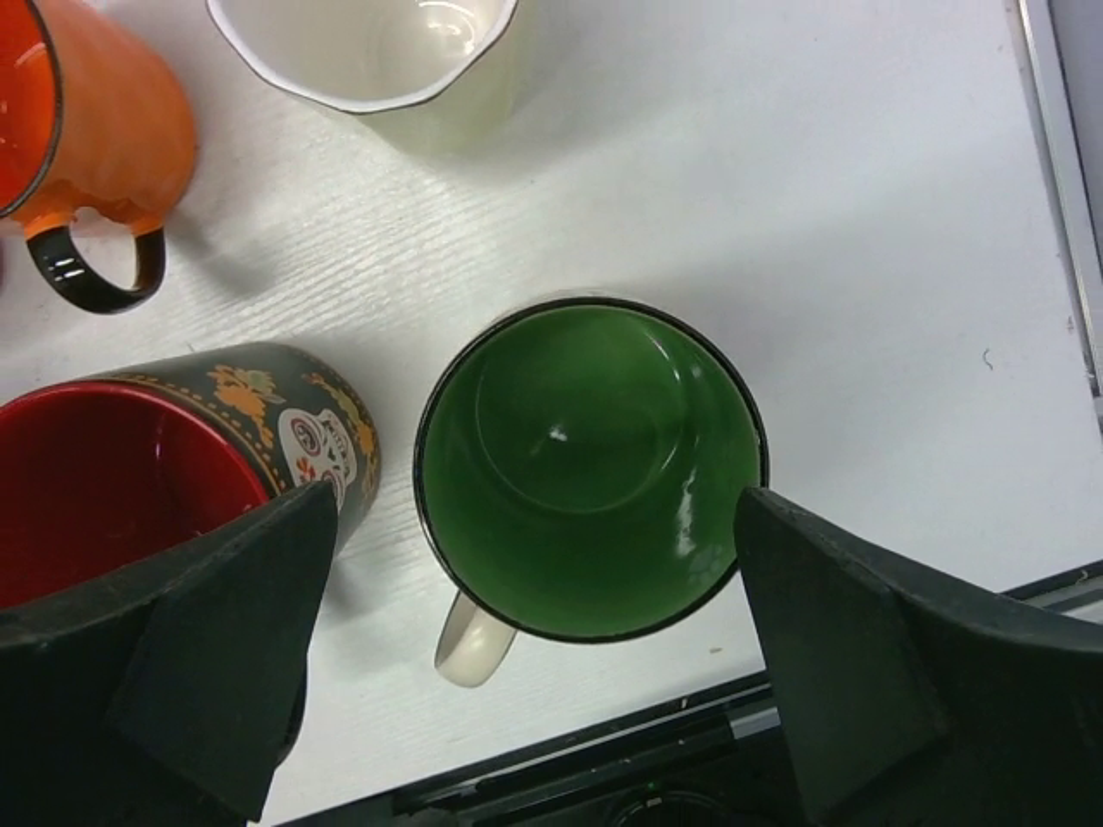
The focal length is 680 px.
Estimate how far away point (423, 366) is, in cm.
29.5
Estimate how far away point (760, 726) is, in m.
0.322
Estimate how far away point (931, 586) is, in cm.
8.7
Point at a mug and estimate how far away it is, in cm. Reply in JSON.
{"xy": [592, 443], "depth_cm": 29.4}
